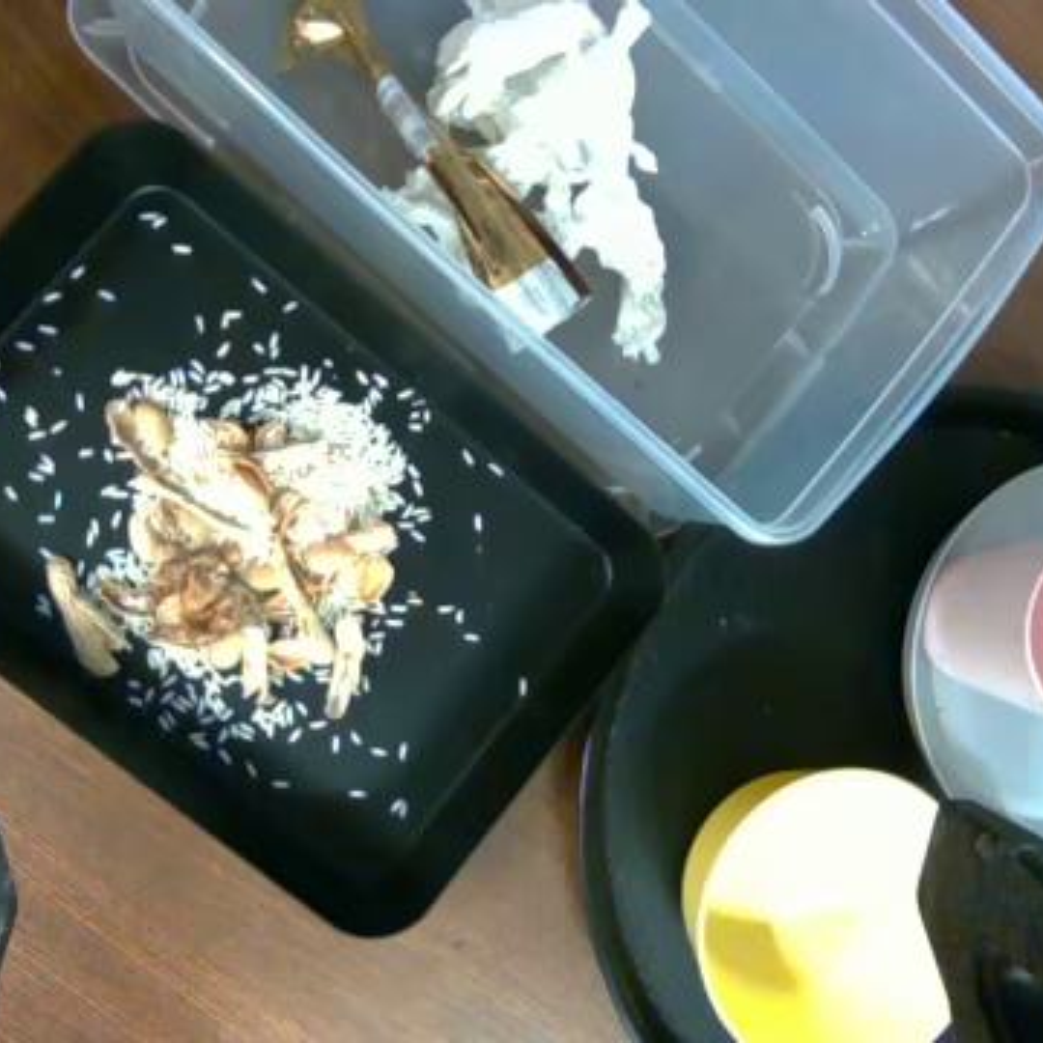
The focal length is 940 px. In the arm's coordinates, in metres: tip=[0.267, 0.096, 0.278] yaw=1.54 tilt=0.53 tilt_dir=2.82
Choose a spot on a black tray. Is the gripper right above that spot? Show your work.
Black tray: at (146, 247)
Going straight down, the gripper lands at: (354, 642)
Error right in the image ≈ -0.083 m
Error up in the image ≈ 0.155 m
Image right, in the arm's axes = (cos(yaw), sin(yaw)) = (cos(1.54), sin(1.54)) = (0.031, 1.000)
Image up, in the arm's axes = (-sin(yaw), cos(yaw)) = (-1.000, 0.031)
Move = error right × image right + error up × image up = -0.083 × (0.031, 1.000) + 0.155 × (-1.000, 0.031) = (-0.158, -0.078) m
New position = tip + move = (0.267, 0.096) + (-0.158, -0.078) = (0.109, 0.018) m
Distance to move = √((-0.158)² + (-0.078)²) = 0.176 m
Lined up (within 0.02 m)? 0.176 ≥ 0.02, so no
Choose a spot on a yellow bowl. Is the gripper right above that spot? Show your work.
Yellow bowl: at (803, 864)
Going straight down, the gripper lands at: (354, 642)
Error right in the image ≈ 0.195 m
Error up in the image ≈ -0.097 m
Image right, in the arm's axes = (cos(yaw), sin(yaw)) = (cos(1.54), sin(1.54)) = (0.031, 1.000)
Image up, in the arm's axes = (-sin(yaw), cos(yaw)) = (-1.000, 0.031)
Move = error right × image right + error up × image up = 0.195 × (0.031, 1.000) + (-0.097) × (-1.000, 0.031) = (0.103, 0.192) m
New position = tip + move = (0.267, 0.096) + (0.103, 0.192) = (0.370, 0.288) m
Distance to move = √(0.103² + 0.192²) = 0.218 m
Lined up (within 0.02 m)? 0.218 ≥ 0.02, so no
